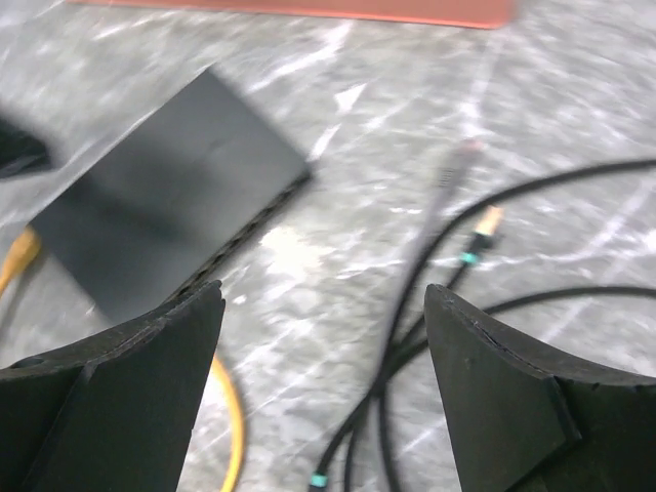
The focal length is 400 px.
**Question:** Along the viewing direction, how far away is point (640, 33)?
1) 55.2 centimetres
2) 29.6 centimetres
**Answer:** 2

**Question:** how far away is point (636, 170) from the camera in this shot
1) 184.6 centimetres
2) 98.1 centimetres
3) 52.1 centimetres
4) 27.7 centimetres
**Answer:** 4

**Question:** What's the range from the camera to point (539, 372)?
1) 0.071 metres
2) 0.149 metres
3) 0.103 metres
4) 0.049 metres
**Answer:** 1

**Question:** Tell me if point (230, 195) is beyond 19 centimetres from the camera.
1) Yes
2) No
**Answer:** 1

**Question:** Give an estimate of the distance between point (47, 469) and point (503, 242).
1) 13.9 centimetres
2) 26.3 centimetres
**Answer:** 2

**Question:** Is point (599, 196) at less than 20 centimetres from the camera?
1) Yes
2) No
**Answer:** 2

